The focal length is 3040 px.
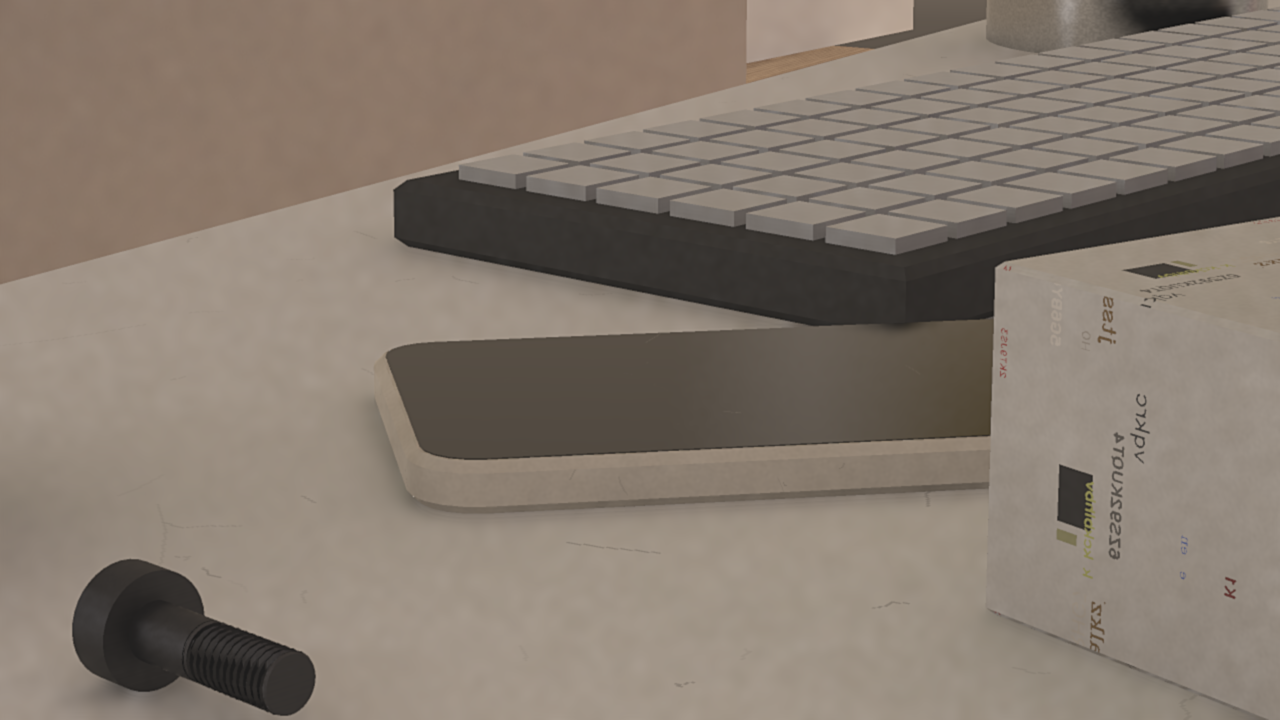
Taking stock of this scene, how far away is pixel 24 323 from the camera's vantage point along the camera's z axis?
558mm

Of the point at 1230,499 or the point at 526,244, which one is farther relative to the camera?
the point at 526,244

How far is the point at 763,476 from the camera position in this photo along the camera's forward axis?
17.57 inches

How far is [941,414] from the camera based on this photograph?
0.464m

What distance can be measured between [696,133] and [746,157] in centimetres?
3.1

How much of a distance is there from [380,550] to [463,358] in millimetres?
78

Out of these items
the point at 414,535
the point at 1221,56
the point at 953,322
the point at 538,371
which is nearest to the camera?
the point at 414,535

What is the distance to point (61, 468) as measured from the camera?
465 millimetres

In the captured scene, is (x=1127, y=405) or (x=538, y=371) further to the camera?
(x=538, y=371)

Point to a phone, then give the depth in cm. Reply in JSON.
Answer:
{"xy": [690, 416], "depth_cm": 46.3}

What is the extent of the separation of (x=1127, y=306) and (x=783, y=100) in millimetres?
442

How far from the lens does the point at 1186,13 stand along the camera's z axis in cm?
87.4

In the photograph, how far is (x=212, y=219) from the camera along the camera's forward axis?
1.117 m

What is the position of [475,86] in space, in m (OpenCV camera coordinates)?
(-0.068, -0.113, 1.252)

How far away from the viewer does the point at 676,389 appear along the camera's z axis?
47.9 cm

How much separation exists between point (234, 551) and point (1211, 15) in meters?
0.520

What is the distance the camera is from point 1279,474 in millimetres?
352

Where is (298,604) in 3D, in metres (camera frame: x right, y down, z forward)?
(-0.045, 0.032, 0.402)
